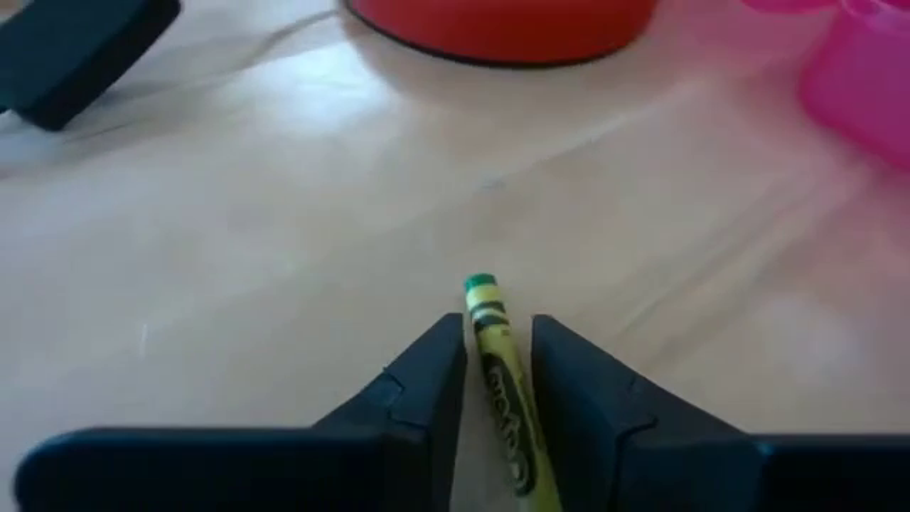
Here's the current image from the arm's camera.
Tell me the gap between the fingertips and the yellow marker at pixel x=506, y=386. That's about 2.0 cm.
